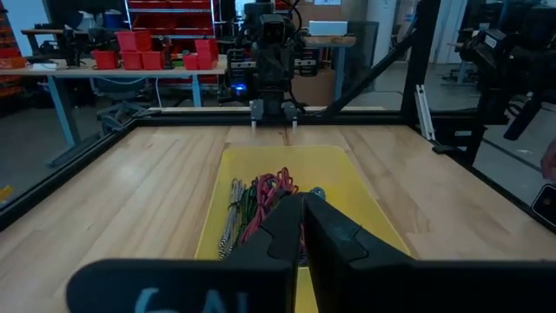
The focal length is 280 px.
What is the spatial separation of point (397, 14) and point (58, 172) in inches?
194.80

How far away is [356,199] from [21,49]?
3577 mm

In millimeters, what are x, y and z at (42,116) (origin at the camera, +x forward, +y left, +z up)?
(3501, 2996, 545)

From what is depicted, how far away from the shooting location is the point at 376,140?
0.662 meters

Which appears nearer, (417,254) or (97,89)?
(417,254)

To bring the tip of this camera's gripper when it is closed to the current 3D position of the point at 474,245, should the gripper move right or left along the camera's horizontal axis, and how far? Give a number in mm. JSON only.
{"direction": "right", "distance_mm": 235}

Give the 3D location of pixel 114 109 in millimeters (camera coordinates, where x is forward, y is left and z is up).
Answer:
(3611, 2144, 649)

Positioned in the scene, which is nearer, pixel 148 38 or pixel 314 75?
pixel 314 75

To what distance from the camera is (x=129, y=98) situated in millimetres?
3575

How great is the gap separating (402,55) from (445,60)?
482.8 centimetres

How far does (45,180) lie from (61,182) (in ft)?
0.068

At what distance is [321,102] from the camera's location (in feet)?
8.060

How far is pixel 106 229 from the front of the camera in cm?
37.3

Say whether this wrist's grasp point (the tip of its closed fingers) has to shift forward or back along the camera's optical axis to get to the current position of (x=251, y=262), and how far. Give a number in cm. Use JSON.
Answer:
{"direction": "back", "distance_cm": 5.2}

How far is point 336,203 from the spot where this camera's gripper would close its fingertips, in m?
0.330

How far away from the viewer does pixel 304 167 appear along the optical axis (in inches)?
18.16

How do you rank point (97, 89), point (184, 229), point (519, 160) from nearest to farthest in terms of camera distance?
1. point (184, 229)
2. point (519, 160)
3. point (97, 89)

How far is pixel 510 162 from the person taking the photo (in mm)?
2401

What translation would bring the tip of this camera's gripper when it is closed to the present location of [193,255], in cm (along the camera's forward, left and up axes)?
(22.4, 11.3, -9.5)

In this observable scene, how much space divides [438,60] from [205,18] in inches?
148.83

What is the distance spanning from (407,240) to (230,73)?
0.417 m

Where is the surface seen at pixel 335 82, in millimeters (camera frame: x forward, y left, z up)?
(2409, -478, 661)

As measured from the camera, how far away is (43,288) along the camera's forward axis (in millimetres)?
290

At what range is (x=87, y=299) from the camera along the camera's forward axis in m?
0.034

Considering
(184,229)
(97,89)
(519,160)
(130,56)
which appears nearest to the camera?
(184,229)

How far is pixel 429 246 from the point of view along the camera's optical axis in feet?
1.146

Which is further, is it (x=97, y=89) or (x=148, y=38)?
(x=97, y=89)
